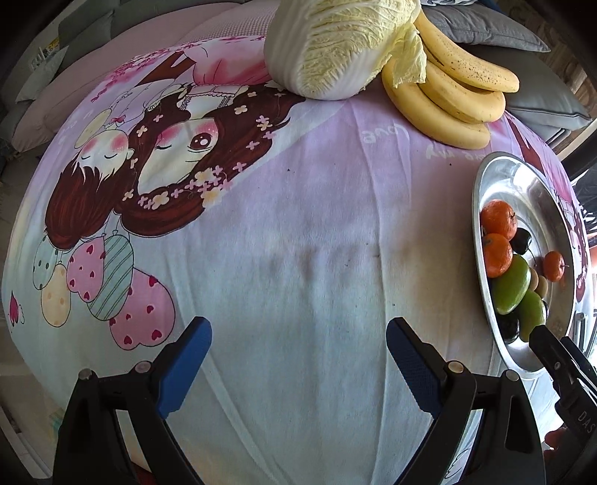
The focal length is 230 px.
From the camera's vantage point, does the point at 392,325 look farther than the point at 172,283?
No

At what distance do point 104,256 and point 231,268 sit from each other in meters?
0.123

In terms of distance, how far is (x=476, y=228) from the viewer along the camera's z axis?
0.129 metres

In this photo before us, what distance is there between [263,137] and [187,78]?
166 mm

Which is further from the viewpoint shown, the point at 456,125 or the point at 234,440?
the point at 456,125

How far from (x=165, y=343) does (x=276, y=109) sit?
0.221m

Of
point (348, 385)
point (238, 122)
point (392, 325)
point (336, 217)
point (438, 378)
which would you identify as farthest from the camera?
point (238, 122)

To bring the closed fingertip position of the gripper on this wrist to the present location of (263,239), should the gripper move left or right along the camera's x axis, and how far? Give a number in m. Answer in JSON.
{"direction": "left", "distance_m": 0.022}

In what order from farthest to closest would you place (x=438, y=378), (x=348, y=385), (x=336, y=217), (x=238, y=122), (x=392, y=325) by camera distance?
1. (x=238, y=122)
2. (x=336, y=217)
3. (x=348, y=385)
4. (x=392, y=325)
5. (x=438, y=378)

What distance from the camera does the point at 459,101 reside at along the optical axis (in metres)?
0.139

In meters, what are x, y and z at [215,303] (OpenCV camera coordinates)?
(-0.054, 0.031, 0.141)

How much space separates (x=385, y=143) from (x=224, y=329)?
199 mm

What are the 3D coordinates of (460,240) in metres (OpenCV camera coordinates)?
(0.139, -0.013, 0.158)

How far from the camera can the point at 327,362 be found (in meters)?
0.134

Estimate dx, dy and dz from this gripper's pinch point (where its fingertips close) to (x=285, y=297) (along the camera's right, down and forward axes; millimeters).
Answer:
(-8, -8, 13)

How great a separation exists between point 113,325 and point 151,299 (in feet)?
0.154

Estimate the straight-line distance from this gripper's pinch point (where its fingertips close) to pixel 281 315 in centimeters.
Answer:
1.5

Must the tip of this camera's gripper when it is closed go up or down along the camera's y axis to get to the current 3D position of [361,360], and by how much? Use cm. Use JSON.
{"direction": "down", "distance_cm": 3.3}

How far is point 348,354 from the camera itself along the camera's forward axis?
13.5 centimetres

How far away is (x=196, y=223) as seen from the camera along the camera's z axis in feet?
0.509

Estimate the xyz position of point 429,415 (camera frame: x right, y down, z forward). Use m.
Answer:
(0.100, 0.121, 0.121)

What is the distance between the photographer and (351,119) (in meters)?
0.182

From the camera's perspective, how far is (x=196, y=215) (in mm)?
157

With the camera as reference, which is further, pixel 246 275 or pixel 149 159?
pixel 149 159

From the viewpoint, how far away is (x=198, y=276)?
0.145m

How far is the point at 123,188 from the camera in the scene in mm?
163

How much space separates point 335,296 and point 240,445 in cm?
12.8
